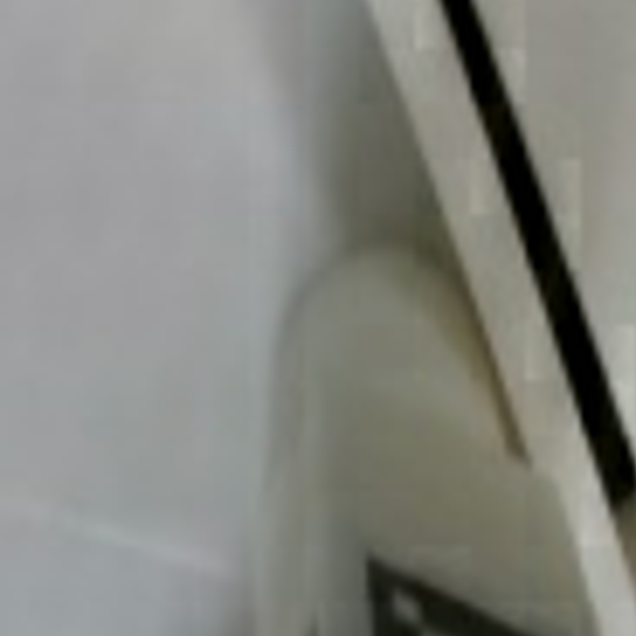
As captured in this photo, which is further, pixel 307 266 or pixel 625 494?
pixel 307 266

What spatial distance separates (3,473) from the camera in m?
0.15

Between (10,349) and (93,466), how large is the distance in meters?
0.01

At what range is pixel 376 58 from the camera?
0.474ft

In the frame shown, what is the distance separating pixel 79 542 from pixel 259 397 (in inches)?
1.10

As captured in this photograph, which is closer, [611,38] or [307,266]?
[611,38]

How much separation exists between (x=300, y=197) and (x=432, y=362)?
2.9 cm

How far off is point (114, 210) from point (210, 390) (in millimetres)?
19

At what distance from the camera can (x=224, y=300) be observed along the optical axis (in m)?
0.15

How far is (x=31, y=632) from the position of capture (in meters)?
0.16

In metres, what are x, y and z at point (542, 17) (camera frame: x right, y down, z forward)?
(0.025, -0.019, 0.118)

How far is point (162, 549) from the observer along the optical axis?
0.517 ft

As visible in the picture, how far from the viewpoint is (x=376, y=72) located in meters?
0.14

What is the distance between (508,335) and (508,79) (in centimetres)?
1.7

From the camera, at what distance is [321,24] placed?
0.14 meters

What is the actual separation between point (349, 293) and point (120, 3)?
1.42 inches

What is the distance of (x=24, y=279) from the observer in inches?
5.91

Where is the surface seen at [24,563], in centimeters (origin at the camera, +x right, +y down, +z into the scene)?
(-4.1, 1.9, 15.8)

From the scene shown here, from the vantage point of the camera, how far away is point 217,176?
0.484 ft

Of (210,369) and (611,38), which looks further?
(210,369)

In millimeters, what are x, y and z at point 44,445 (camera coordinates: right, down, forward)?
(-37, 10, 154)
